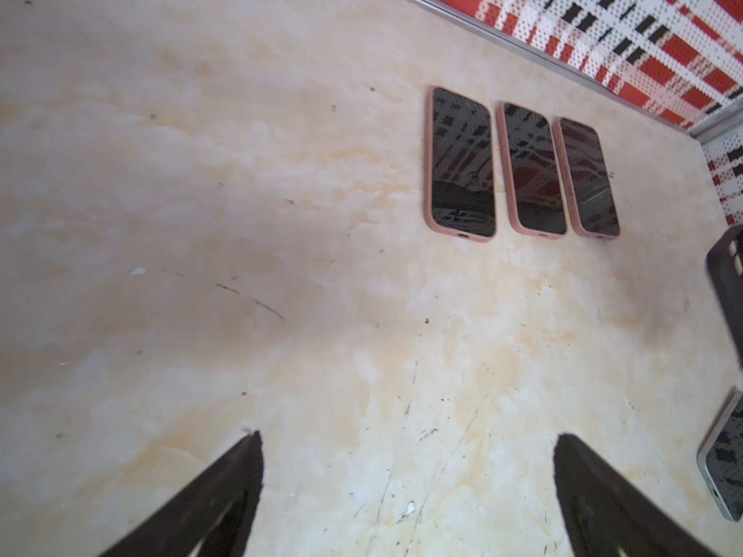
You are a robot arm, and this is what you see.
Which of the pink phone case @ x=435, y=227 and the bare phone @ x=593, y=217 is closer to the fingertips of the robot arm? Reply in plain English. -> Checking the pink phone case @ x=435, y=227 against the bare phone @ x=593, y=217, the one nearer my gripper is the pink phone case.
